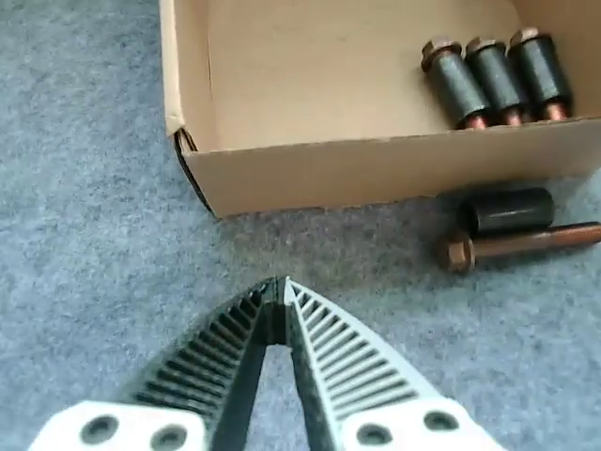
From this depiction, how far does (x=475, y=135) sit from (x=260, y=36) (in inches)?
5.29

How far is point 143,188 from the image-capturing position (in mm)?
193

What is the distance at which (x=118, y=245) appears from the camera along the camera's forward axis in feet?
0.599

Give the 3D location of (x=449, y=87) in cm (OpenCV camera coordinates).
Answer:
(7.0, -6.4, 19.8)

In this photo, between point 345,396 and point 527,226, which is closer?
point 345,396

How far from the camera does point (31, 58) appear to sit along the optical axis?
0.734 feet

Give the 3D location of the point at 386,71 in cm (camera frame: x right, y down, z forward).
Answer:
(4.4, -7.8, 21.5)

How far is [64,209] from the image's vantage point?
19.0 cm

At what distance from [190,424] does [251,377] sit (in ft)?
0.108

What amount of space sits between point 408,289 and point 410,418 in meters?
0.103

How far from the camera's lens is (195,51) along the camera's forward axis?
0.584ft

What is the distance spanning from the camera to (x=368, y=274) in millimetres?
176

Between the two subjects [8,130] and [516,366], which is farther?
[8,130]

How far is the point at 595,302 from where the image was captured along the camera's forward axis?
0.170 meters

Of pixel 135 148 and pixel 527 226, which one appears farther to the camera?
pixel 135 148

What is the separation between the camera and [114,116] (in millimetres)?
208

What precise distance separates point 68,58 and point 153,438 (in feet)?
0.721
